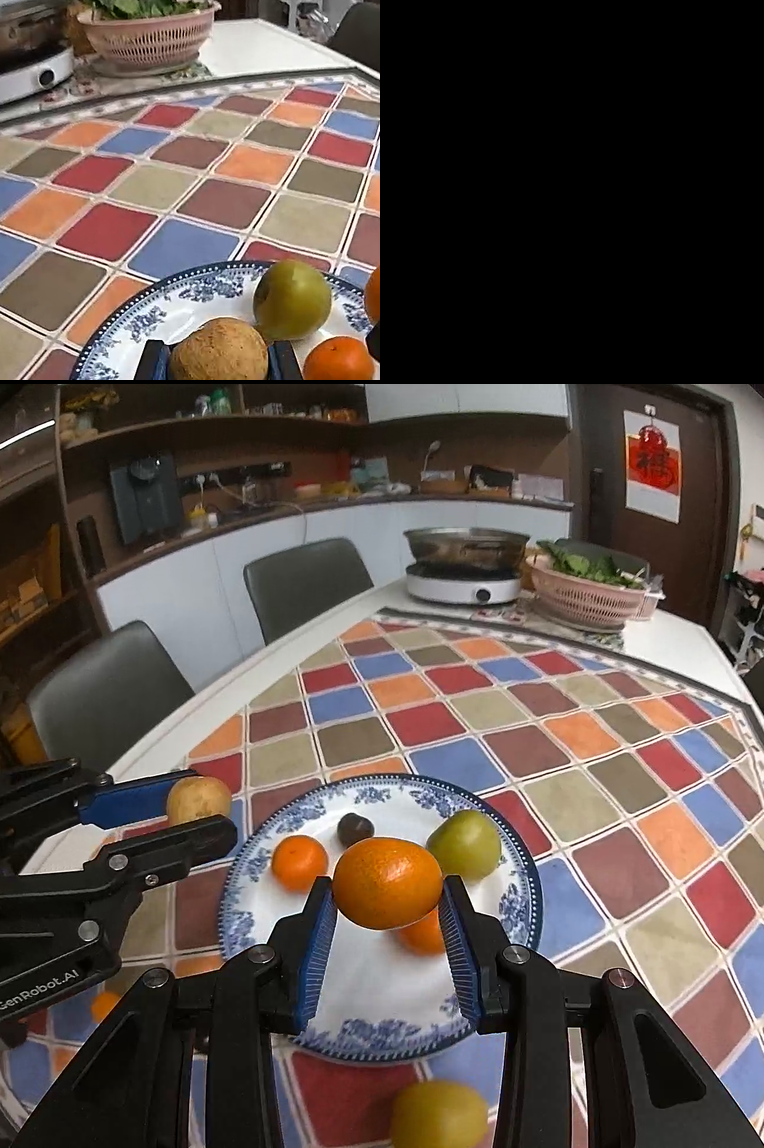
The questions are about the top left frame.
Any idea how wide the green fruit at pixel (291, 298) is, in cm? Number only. 4.9
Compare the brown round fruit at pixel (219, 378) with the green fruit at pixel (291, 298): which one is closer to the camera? brown round fruit
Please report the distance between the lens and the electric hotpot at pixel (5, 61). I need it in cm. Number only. 58.2
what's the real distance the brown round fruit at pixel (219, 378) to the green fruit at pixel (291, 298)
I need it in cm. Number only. 14.6
